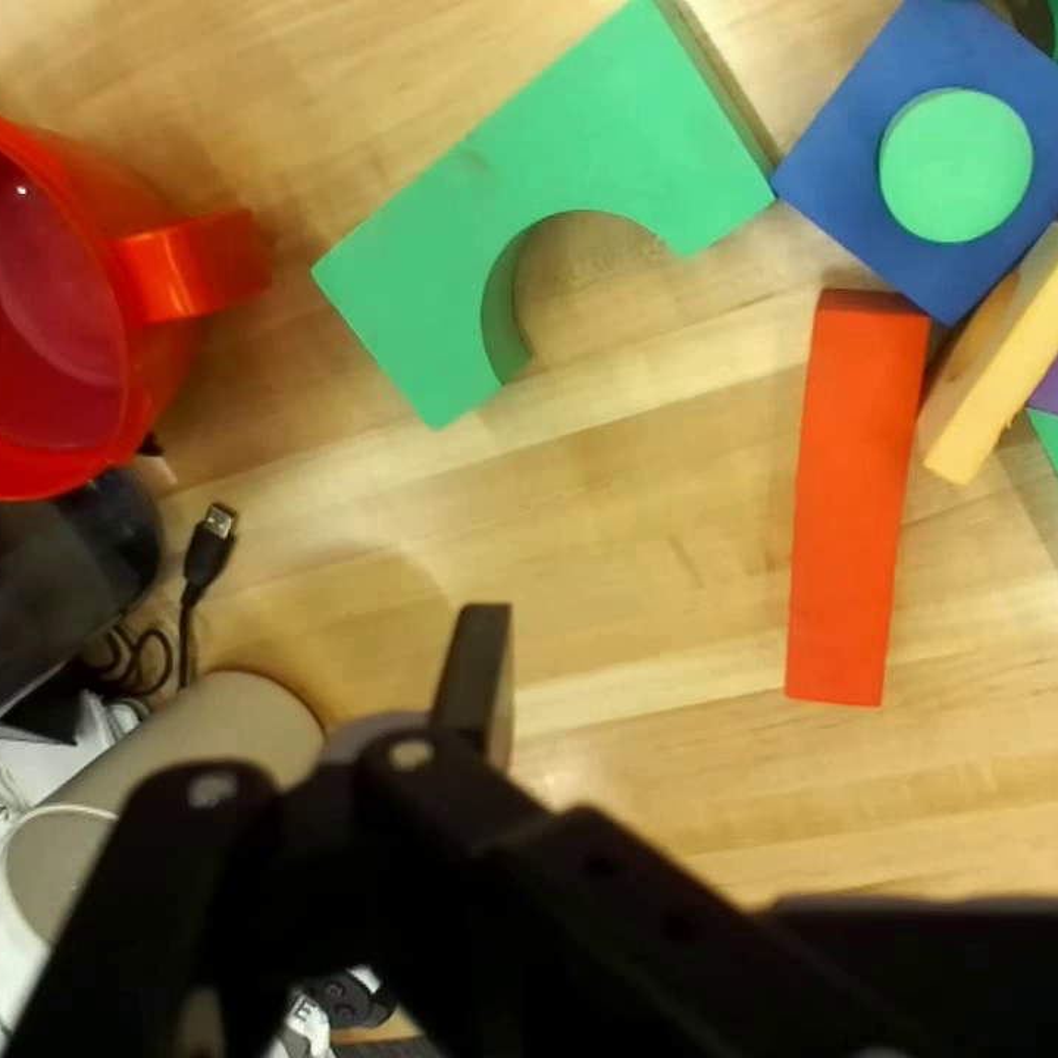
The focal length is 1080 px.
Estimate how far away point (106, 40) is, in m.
0.408
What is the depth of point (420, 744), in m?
0.114
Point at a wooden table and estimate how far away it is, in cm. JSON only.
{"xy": [614, 515], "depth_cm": 44.0}
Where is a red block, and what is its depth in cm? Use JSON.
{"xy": [855, 501], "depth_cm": 37.7}
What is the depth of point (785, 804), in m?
0.478
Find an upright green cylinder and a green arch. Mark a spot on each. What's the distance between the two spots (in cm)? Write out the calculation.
Upright green cylinder: at (955, 166), depth ~ 28.2 cm
Green arch: at (523, 169), depth ~ 35.5 cm
Difference in the image plane ~ 12.1 cm
Depth difference = 35.5 - 28.2 = 7.3 cm
Straight-line distance = sqrt(difference in the image plane**2 + depth difference**2) = sqrt(12.1**2 + 7.3**2) = 14.1 cm
